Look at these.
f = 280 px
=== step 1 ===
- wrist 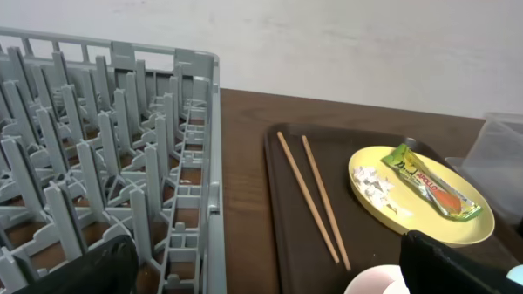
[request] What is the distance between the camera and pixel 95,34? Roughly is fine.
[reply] 0.53 metres
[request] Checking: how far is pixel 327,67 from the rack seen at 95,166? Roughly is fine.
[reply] 0.48 metres
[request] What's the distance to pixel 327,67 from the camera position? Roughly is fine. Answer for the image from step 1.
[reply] 0.59 metres
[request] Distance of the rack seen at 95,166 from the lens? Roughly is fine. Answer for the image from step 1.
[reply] 0.25 metres
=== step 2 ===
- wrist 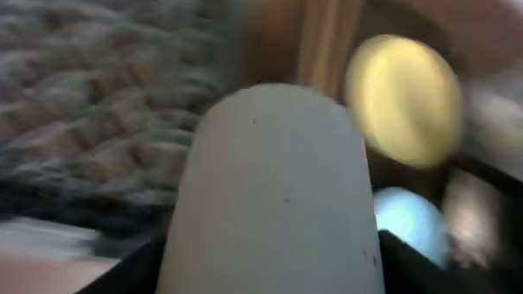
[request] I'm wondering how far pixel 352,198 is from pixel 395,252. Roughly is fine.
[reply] 0.02 metres
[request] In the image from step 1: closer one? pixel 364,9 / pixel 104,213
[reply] pixel 104,213
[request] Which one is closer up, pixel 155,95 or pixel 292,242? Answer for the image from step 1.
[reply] pixel 292,242
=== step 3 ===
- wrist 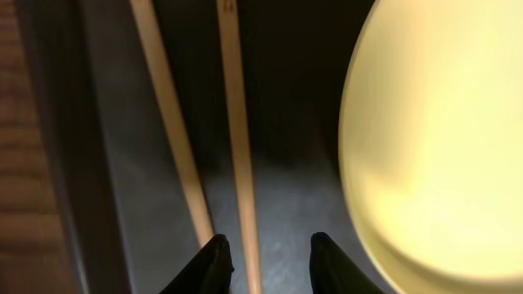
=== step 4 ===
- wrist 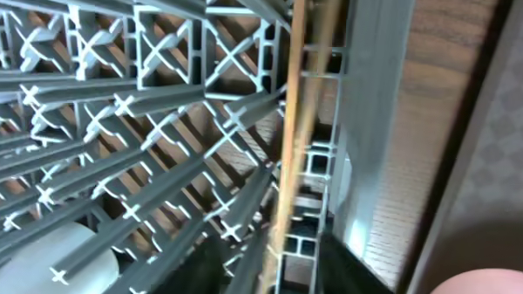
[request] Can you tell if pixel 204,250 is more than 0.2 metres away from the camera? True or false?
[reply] false
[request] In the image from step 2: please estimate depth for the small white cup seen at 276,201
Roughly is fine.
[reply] 0.07 metres
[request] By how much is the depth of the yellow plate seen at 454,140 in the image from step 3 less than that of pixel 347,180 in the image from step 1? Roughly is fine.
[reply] 0.27 metres
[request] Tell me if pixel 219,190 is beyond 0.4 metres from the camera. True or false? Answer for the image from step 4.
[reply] false
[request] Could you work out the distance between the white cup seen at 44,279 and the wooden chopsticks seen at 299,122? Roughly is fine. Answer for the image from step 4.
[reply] 0.21 metres
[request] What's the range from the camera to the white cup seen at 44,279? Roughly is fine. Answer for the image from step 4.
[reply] 0.20 metres
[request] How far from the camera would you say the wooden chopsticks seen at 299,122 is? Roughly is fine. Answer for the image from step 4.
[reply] 0.19 metres
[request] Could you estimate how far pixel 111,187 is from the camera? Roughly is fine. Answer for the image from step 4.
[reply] 0.23 metres
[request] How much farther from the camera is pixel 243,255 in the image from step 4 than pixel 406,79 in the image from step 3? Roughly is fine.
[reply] 0.09 metres
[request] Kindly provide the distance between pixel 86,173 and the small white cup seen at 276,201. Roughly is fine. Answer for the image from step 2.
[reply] 0.27 metres
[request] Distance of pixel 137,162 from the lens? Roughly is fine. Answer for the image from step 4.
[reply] 0.22 metres
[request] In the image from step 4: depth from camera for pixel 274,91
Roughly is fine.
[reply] 0.18 metres
